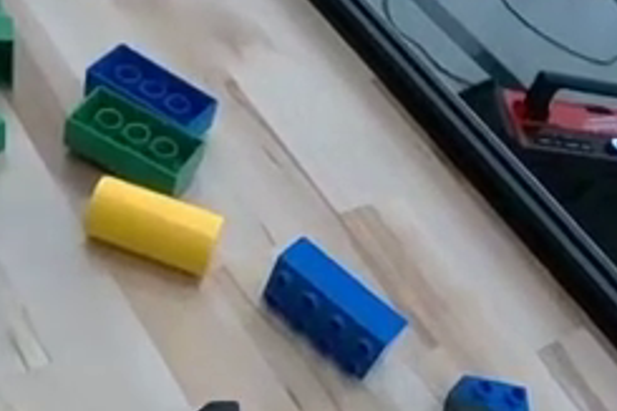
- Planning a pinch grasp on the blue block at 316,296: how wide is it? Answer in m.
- 0.036 meters
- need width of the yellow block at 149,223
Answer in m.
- 0.028 meters
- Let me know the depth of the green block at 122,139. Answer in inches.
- 16.4 inches
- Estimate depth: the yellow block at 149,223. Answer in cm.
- 37.8 centimeters
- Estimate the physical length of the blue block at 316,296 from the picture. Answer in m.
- 0.063 meters
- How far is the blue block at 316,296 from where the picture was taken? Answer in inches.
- 14.7 inches
